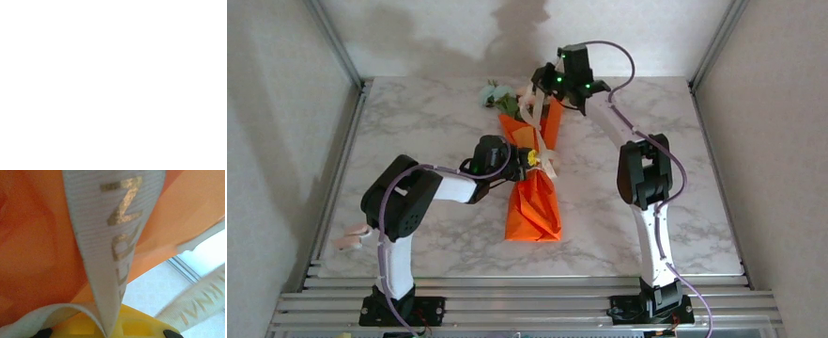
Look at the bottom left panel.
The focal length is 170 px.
<question>Tell me how far into the scene the ribbon at pixel (115, 218) sits, measured from the camera. In cm, please.</question>
<answer>Its depth is about 5.3 centimetres.</answer>
<question>Tell me how far into the scene pixel (41, 306) sits, measured from the camera. In cm, please.</question>
<answer>Its depth is about 6.3 centimetres.</answer>
<question>Tell me how far into the scene pixel (160, 329) sits, measured from the camera. In cm, please.</question>
<answer>Its depth is about 6.4 centimetres.</answer>
<question>Tell me how far into the scene pixel (87, 246) sits, measured from the camera. In cm, please.</question>
<answer>Its depth is about 5.5 centimetres.</answer>
